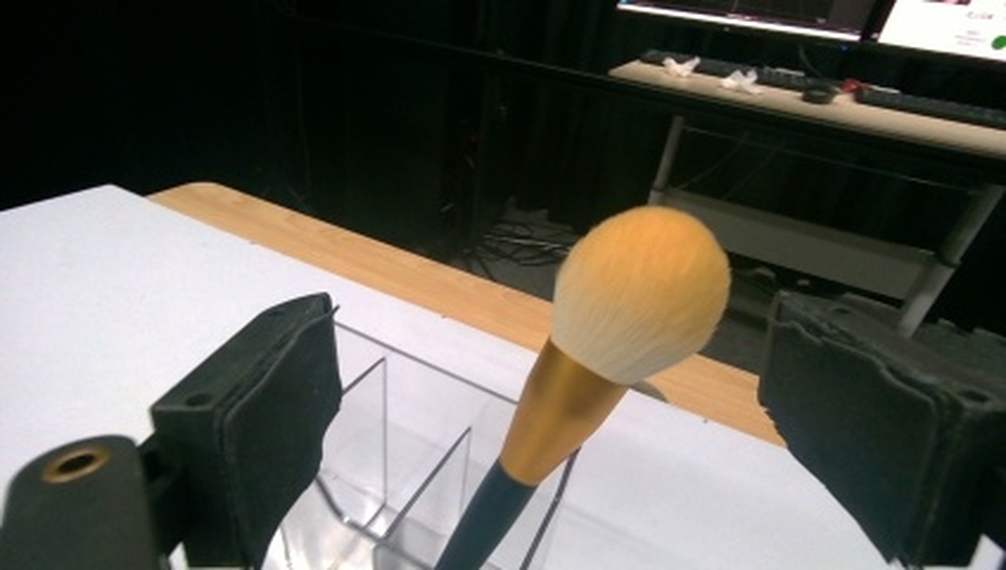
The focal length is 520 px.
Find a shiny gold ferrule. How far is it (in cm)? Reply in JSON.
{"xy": [568, 402], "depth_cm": 15.7}
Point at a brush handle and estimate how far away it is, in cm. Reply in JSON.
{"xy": [494, 509], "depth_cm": 17.1}
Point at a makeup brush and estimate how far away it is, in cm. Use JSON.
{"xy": [644, 271], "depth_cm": 14.1}
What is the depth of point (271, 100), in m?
1.322
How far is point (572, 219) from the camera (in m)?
2.020
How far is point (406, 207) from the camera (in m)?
1.615
